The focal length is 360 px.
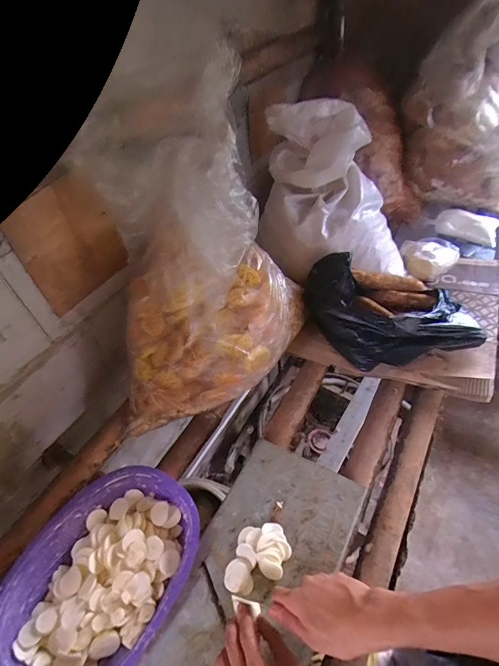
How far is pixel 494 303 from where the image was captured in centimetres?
84.1

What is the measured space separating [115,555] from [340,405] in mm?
1359

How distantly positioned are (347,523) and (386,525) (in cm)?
6.1

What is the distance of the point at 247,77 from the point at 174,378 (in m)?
0.78

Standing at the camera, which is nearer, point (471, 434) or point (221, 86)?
point (221, 86)

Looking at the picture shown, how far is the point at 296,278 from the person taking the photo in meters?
0.91

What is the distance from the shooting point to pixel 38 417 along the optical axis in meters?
0.71

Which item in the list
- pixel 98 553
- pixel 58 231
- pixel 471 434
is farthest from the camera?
pixel 471 434

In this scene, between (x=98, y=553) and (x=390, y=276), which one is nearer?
(x=98, y=553)

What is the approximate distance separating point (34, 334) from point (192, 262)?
0.33 metres

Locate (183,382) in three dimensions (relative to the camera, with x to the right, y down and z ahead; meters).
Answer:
(-0.124, 0.092, 0.669)

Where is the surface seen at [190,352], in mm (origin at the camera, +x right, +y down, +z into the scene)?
(-106, 35, 648)

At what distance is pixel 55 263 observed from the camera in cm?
65.7

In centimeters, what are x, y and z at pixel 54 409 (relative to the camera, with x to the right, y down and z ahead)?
(-40.6, 15.8, 74.4)

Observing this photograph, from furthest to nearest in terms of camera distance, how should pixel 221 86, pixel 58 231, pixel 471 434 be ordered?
pixel 471 434
pixel 58 231
pixel 221 86

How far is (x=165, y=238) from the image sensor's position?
2.016 ft

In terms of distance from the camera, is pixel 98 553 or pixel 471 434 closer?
pixel 98 553

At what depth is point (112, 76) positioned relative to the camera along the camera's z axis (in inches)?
28.00

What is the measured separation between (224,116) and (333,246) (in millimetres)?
420

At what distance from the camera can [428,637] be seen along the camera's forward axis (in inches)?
13.52

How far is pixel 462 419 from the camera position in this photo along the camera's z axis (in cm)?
162.8

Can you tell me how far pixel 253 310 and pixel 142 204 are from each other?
0.25 meters

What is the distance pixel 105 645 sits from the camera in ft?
1.62
